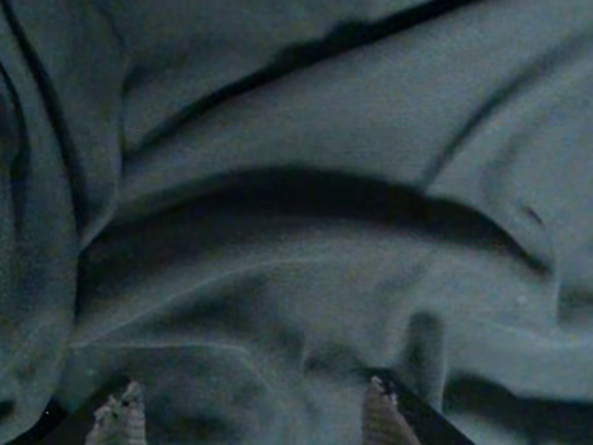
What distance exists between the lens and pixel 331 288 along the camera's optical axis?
0.22 metres

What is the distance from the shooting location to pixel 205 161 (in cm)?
19.1

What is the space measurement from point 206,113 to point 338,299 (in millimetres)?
89

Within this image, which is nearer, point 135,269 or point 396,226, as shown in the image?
point 135,269

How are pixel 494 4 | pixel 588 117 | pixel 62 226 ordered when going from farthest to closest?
pixel 588 117 > pixel 494 4 > pixel 62 226

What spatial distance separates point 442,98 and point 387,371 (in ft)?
0.37

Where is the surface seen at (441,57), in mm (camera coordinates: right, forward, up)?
(52, 201, 61)

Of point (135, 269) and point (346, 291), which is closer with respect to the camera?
point (135, 269)

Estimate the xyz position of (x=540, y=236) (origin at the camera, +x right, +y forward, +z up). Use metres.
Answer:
(0.099, 0.228, -0.006)

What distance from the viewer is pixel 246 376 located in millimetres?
218

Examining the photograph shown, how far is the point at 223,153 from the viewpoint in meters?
0.19

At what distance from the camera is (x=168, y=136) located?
0.609ft

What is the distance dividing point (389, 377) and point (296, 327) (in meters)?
0.05

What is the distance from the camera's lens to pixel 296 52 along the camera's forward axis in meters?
0.19

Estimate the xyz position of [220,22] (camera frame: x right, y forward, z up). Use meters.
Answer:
(-0.026, 0.179, 0.067)

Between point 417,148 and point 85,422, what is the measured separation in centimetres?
16.6

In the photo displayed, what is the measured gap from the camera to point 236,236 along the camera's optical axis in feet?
0.64

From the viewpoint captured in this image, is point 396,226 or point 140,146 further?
point 396,226

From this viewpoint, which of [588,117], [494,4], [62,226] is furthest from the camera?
[588,117]

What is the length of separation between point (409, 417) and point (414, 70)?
15.0 centimetres

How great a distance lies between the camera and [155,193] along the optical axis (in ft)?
0.63

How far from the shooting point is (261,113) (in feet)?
0.63

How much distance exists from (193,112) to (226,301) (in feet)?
0.24
